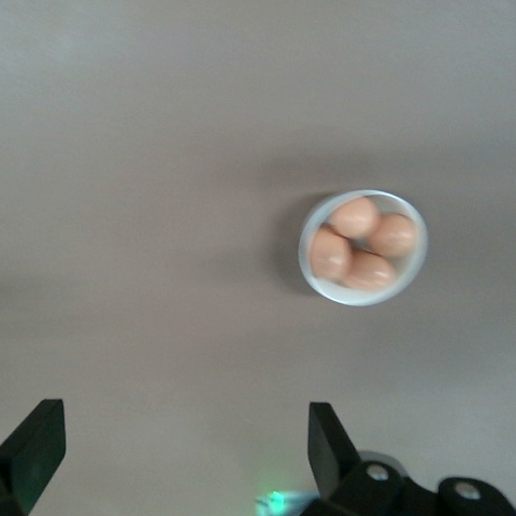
Could you tell me the width of the orange-brown egg @ (x=371, y=273)? In metres, please. Approximately 0.045 meters.
Give me the direct distance from the bowl @ (x=406, y=266) to the orange-brown egg @ (x=371, y=273). In metres, please. Approximately 0.041 meters.
What's the depth to the bowl? In metres, please. Approximately 0.419 meters.
